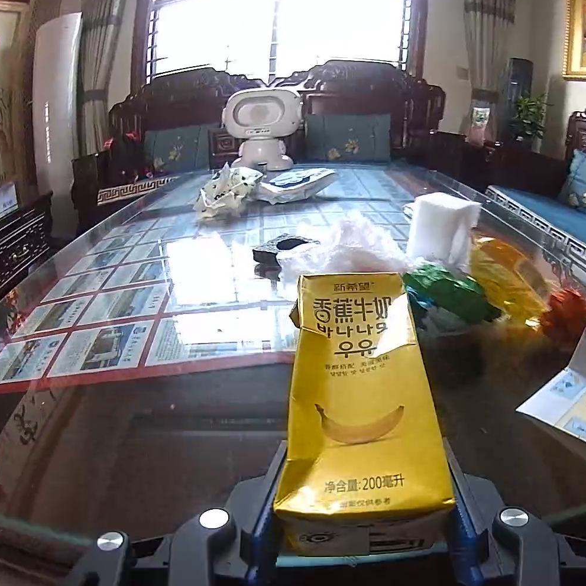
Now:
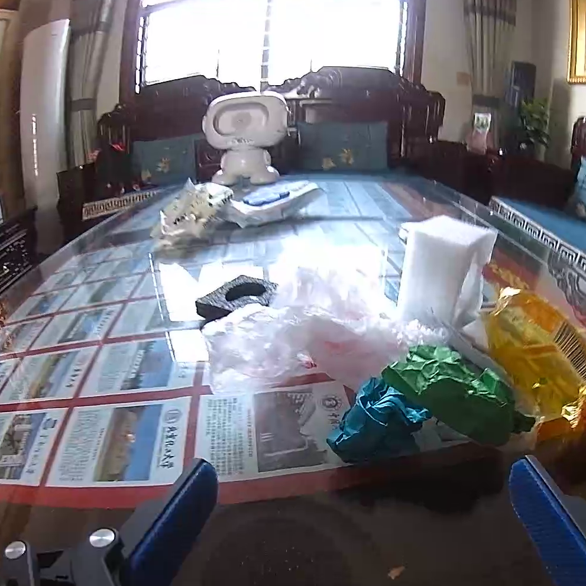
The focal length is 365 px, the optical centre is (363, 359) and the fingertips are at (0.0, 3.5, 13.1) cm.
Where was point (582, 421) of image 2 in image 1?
[541, 326]
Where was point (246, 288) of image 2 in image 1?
[291, 242]
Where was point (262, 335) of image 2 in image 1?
[319, 259]
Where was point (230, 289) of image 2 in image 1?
[278, 242]
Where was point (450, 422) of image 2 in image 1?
[447, 307]
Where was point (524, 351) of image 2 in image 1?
[499, 285]
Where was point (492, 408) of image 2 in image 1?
[472, 298]
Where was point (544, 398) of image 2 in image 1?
[514, 313]
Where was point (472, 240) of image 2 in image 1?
[461, 207]
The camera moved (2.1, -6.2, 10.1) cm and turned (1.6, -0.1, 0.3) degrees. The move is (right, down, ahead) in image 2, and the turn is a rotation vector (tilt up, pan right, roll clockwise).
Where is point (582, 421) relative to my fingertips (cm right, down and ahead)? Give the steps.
Match in image 1: (541, 326)
Lens distortion: too large to triangulate
Estimated depth ~ 19.2 cm
Right of the camera ~ 13.4 cm
Down from the camera ~ 3.8 cm
Offset = (right, down, depth) - fingertips = (13.4, 3.8, 19.2) - (0.0, 3.5, 13.1) = (13.4, 0.3, 6.1) cm
Between the fingers? no
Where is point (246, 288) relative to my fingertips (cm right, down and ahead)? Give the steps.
Match in image 1: (291, 242)
Lens distortion: small
Corrected for the turn = (291, 242) rotated by (-1.6, 0.1, -0.3) degrees = (292, 254)
Disparity in x = 292 - 246 = 46 px
Pixels from centre = 292 - 363 = -71 px
Depth = (focal length * move right - pixels from centre * move ahead) / disparity = (365 * 2.1 - (-71) * 10.1) / 46 = (766.5 - (-717.1)) / 46 = 1483.6 / 46 = 32.3 cm
Right of the camera ~ -10.8 cm
Down from the camera ~ -6.6 cm
Offset = (right, down, depth) - fingertips = (-10.8, -6.6, 32.3) - (0.0, 3.5, 13.1) = (-10.8, -10.1, 19.2) cm
Between the fingers? no
